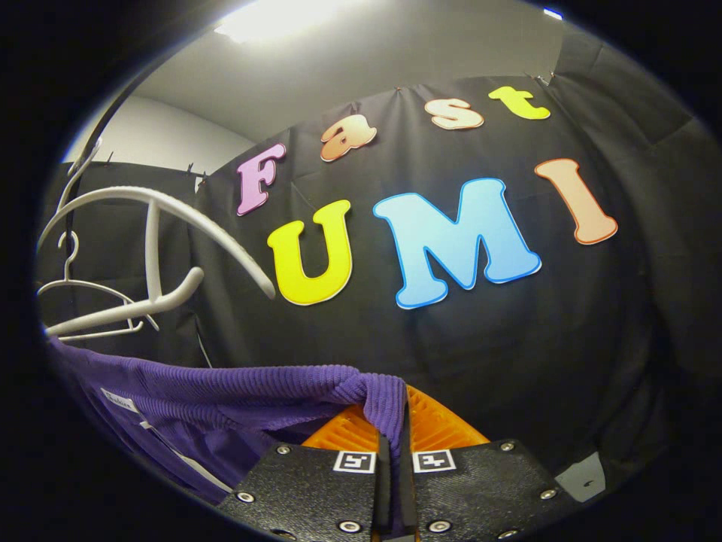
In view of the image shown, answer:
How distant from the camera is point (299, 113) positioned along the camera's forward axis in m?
2.044

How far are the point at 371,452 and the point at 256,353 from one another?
75.2 cm

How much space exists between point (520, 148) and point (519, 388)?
72.9 cm

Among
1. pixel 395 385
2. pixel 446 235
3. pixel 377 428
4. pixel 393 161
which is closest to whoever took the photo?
pixel 377 428

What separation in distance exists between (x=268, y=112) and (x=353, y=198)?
2.288 m

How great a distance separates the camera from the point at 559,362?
14.57 inches

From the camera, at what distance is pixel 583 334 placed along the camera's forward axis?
0.358 meters

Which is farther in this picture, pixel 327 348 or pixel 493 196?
pixel 327 348

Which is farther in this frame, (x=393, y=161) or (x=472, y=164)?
(x=393, y=161)

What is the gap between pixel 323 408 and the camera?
124 mm

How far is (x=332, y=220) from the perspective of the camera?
2.297ft

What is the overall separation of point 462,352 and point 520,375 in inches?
6.17

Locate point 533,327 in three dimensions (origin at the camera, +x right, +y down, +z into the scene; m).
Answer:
(0.370, 0.139, 0.412)

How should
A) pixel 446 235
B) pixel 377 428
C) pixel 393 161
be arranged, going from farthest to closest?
1. pixel 393 161
2. pixel 446 235
3. pixel 377 428

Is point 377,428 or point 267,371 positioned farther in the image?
point 267,371

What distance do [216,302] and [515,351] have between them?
0.992 m

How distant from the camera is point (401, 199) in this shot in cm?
60.9

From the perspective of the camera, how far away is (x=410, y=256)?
559 mm

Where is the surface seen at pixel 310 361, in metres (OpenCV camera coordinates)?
(-0.146, 0.278, 0.609)

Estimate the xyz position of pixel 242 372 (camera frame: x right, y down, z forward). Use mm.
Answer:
(-76, 69, 125)

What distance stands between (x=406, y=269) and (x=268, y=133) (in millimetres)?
2826

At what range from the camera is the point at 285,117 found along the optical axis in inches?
81.27

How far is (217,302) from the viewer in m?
0.821
